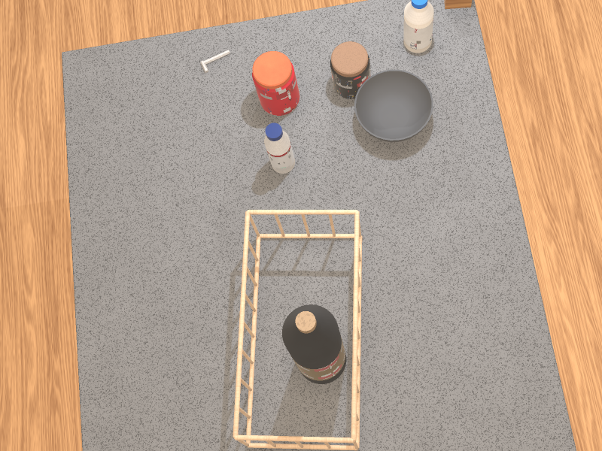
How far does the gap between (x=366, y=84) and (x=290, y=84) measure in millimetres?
153

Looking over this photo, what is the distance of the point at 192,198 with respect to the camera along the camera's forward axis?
1.762 m

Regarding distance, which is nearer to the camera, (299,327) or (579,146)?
(299,327)

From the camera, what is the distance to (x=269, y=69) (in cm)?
169.2

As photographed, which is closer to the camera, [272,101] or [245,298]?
[245,298]

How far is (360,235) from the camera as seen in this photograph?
5.536 ft

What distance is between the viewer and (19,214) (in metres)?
2.795

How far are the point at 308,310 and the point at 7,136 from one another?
1.802m

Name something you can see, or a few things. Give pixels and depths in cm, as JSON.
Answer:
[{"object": "bowl", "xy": [393, 105], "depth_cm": 177.8}]

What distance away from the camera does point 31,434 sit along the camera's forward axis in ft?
8.451

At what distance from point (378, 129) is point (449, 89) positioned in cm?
16.3

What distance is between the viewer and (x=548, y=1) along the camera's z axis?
2.851 metres

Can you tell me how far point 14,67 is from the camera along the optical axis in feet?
9.724

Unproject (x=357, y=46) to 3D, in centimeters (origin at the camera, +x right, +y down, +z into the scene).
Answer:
(10.5, -33.3, 171.4)

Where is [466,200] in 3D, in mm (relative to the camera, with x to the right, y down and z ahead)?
(307, -47, 1706)

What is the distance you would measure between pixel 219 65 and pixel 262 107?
136 millimetres

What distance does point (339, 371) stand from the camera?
1.593 m

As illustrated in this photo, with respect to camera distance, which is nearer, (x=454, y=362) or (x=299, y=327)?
(x=299, y=327)
